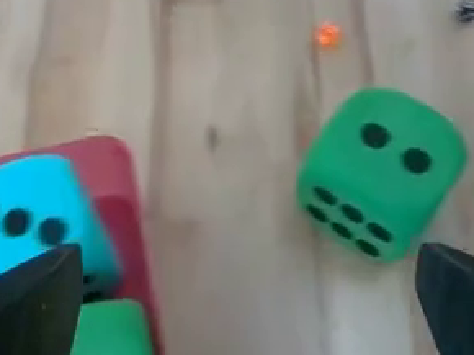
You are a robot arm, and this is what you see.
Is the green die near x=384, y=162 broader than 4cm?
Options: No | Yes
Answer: Yes
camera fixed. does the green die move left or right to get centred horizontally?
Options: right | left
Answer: left
